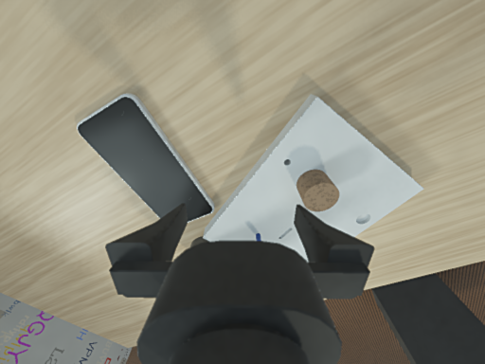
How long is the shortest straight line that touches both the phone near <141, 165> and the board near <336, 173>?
~0.007 m

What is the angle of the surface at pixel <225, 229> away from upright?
~90 degrees

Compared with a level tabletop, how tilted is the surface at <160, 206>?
~0 degrees

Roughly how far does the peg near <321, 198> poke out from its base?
~0.026 m

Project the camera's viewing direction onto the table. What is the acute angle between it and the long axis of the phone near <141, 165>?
~26 degrees

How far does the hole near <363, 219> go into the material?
~0.005 m

